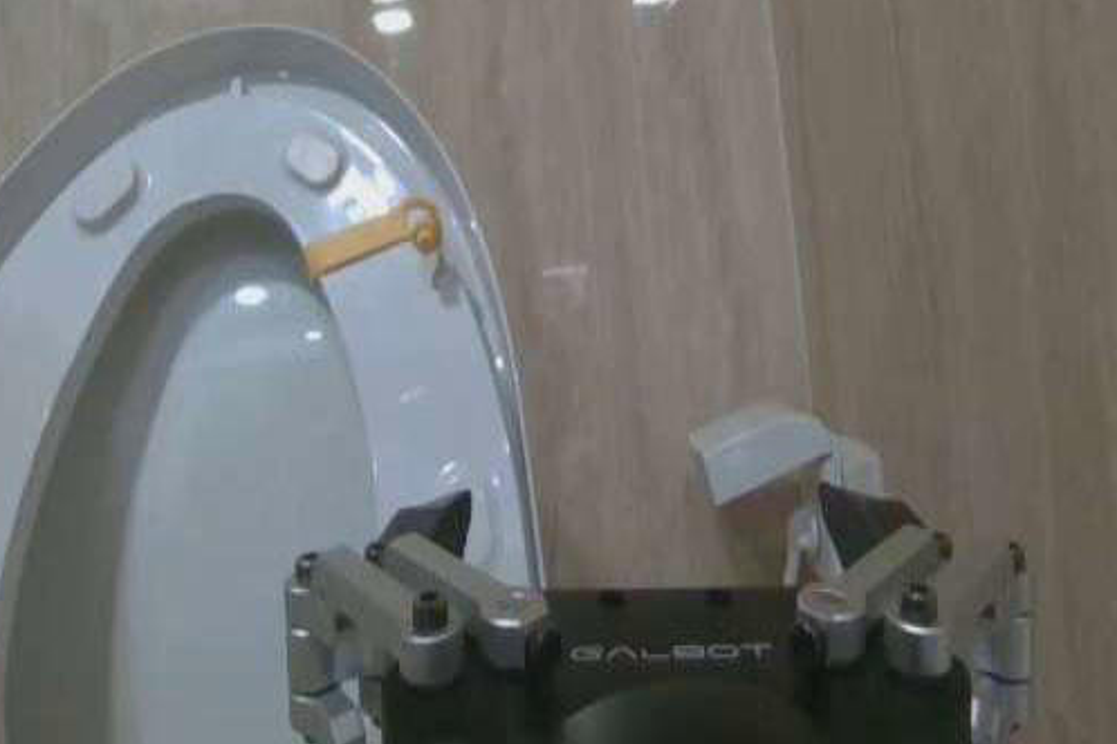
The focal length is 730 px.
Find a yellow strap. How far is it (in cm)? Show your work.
Pixel: (413, 222)
Endpoints: (306, 252), (439, 220)
Span in pixels = sqrt((439 - 306)^2 + (252 - 220)^2) = 137 px
Physical span: about 8.5 cm
Depth = focal length * physical span / span in pixels = 730 * 8.5 / 137 = 45.3 cm
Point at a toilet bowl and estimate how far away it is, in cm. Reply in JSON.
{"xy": [207, 343], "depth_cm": 47.6}
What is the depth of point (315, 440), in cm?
46.7
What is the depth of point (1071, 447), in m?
0.415
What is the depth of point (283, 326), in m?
0.479
